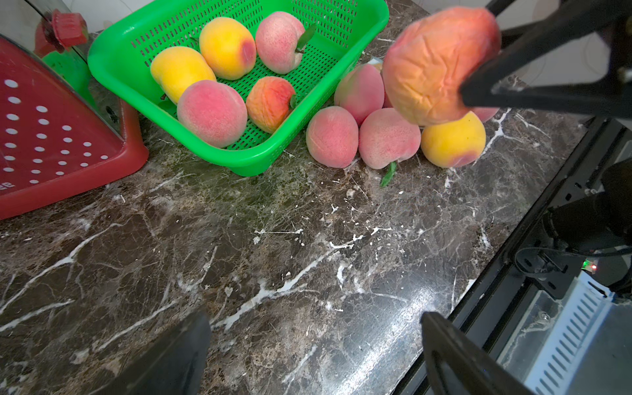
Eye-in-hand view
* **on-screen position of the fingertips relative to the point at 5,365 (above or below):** above
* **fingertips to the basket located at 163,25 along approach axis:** 314 mm
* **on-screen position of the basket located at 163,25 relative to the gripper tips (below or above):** above
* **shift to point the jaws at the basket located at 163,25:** left 210 mm, up 147 mm
